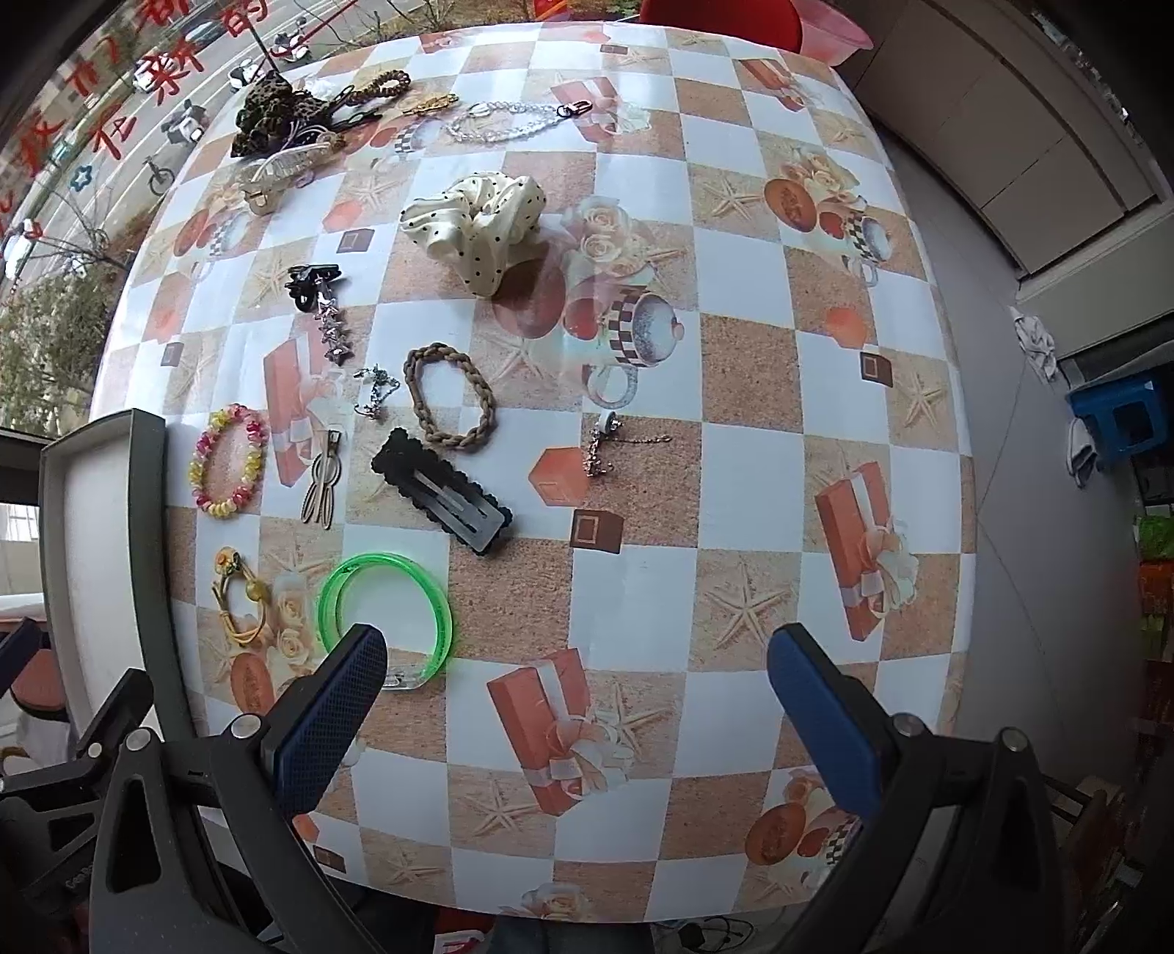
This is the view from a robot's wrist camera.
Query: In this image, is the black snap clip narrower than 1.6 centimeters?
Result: no
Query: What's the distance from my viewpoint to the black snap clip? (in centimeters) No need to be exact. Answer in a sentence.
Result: I'd estimate 23 centimeters.
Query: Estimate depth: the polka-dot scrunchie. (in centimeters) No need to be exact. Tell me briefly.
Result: 20 centimeters from the camera.
